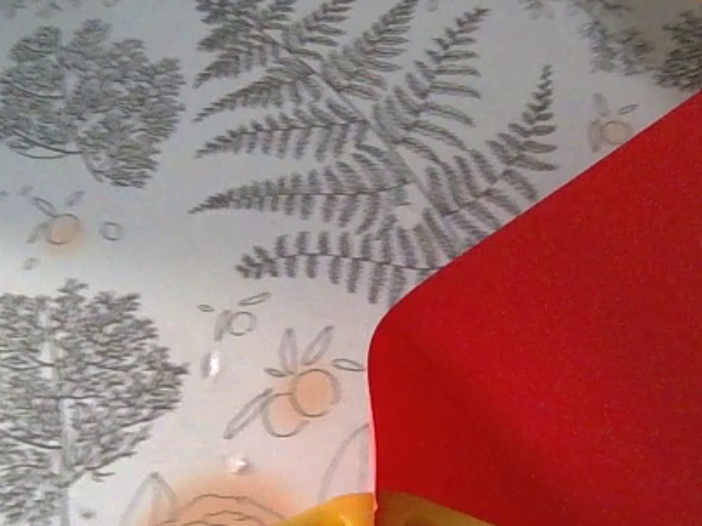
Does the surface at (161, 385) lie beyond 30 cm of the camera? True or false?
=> false
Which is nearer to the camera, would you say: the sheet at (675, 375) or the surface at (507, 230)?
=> the sheet at (675, 375)
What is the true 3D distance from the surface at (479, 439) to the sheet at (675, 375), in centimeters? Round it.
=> 4 cm
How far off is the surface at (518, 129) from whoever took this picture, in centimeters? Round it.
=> 18 cm
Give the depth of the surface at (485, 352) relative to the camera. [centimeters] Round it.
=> 14 cm
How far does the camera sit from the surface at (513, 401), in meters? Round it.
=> 0.14 m
